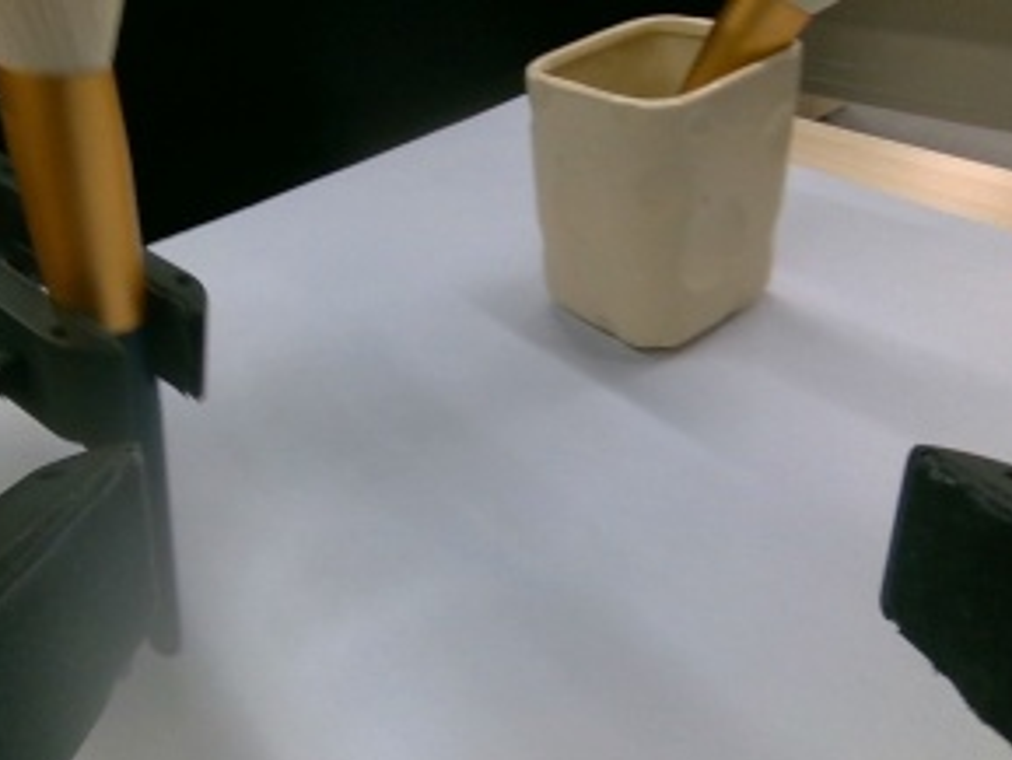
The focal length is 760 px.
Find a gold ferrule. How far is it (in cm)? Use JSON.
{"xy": [57, 110], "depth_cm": 11.8}
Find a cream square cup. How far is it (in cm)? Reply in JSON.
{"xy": [663, 162], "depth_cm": 26.1}
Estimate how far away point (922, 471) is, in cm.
8.3
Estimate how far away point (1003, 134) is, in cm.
127.2
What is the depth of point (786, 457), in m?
0.269
